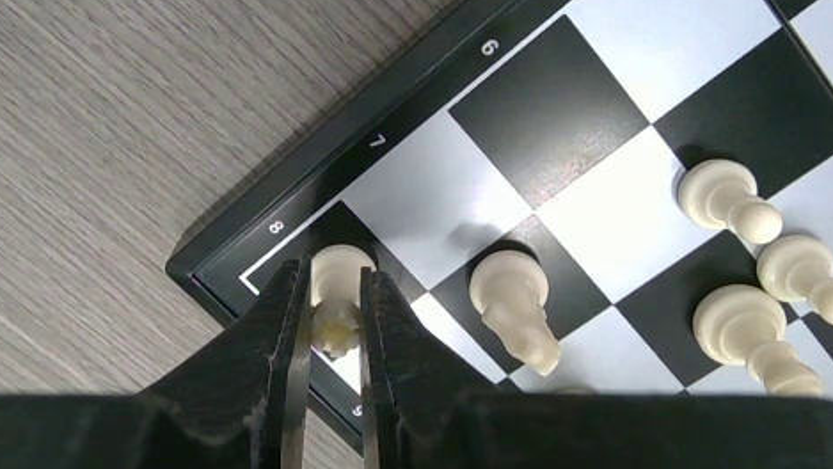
**Question:** Which vertical direction in the image is the board at (709, 11) from the pawn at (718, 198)? Answer up or down. Return JSON.
**Answer:** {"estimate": "up"}

**Question:** Compared with 1 in, is the pawn narrower? Return JSON.
**Answer:** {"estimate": true}

